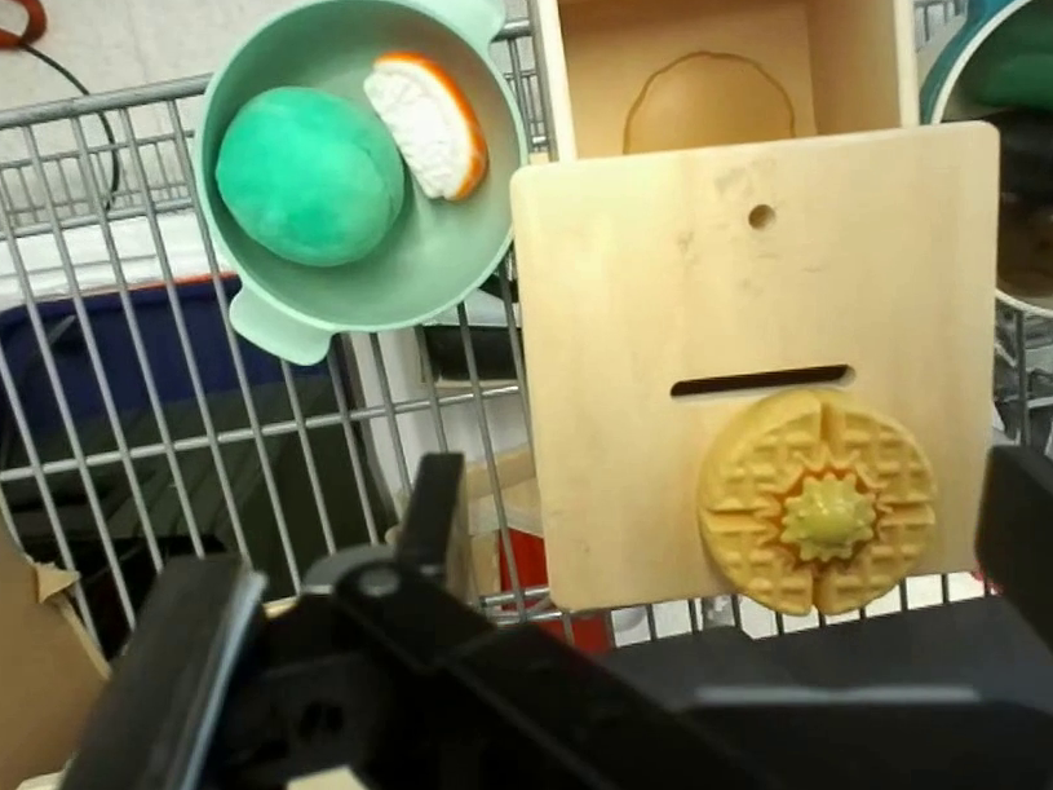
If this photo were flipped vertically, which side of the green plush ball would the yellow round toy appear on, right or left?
Right
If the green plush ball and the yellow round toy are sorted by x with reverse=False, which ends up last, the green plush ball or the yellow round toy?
The yellow round toy
